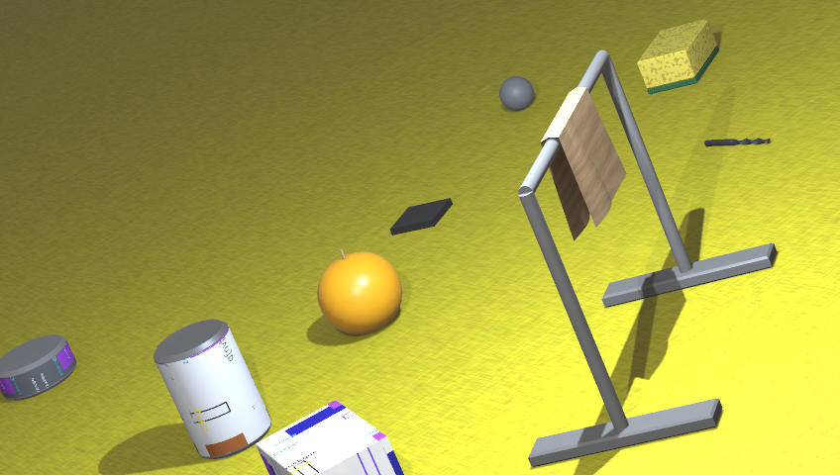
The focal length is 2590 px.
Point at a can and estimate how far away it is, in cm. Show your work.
Position in the image: (212, 389)
Opposite edges: (184, 328), (241, 451)
Apparent size = √((241 − 184)² + (451 − 328)²) = 136 px
Physical size ≈ 12.5 cm
Depth = focal length × physical size ÷ apparent size = 2590 × 12.5 ÷ 136 = 238.1 cm
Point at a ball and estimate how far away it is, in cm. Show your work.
Position in the image: (516, 93)
Opposite edges: (499, 93), (533, 93)
Apparent size = 533 − 499 = 34 px
Physical size ≈ 3.8 cm
Depth = focal length × physical size ÷ apparent size = 2590 × 3.8 ÷ 34 = 289.5 cm
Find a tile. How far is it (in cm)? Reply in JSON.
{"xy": [421, 216], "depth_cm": 274.5}
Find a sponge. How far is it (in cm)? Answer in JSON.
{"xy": [678, 56], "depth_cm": 280.8}
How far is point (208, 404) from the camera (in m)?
2.35
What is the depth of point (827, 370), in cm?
205.1
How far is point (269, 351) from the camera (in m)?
2.58
